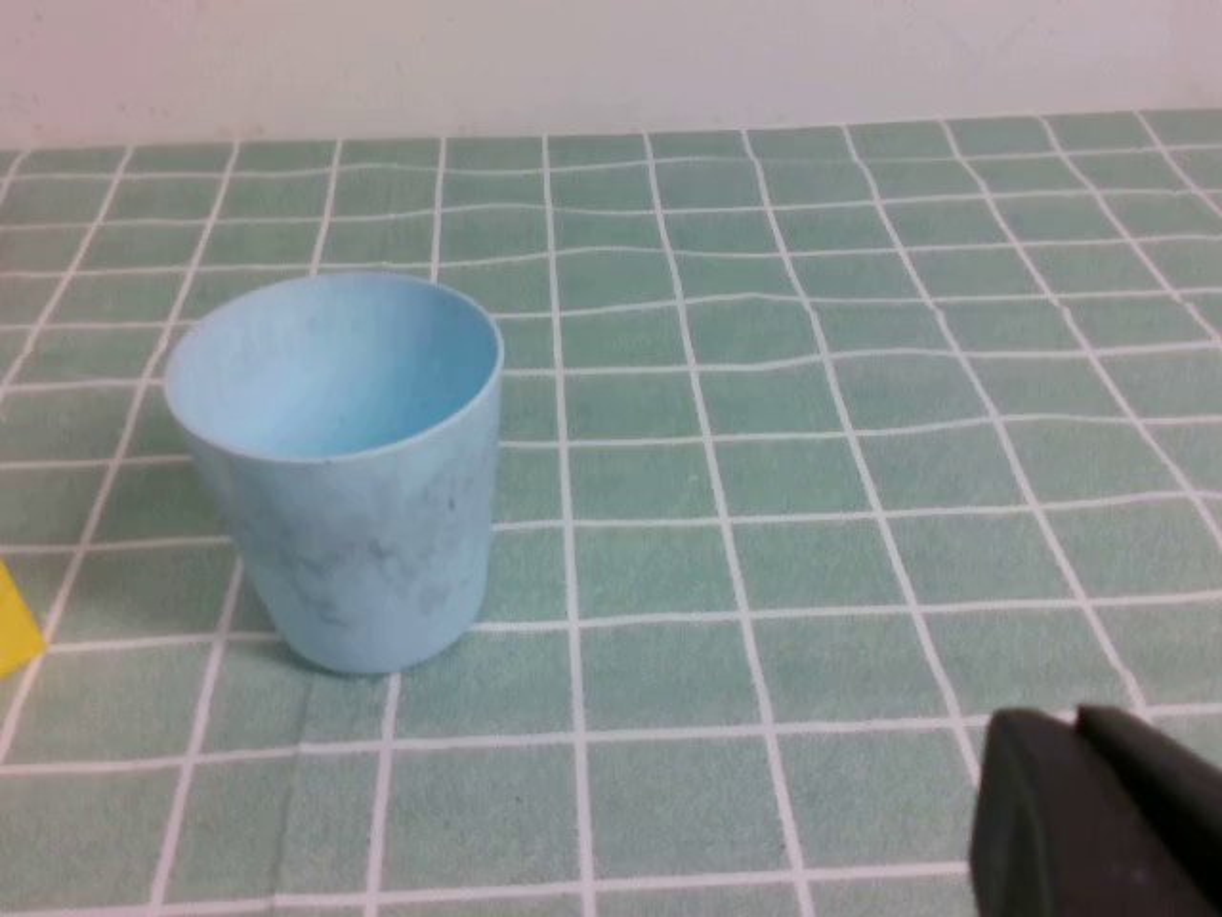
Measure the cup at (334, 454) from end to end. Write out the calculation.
True size ≈ 10.7 cm
Edge pixels: (334, 276), (334, 669)
Size in the image = 669 - 276 = 393 px
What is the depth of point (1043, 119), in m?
0.61
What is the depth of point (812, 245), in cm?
50.8
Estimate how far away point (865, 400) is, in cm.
42.3
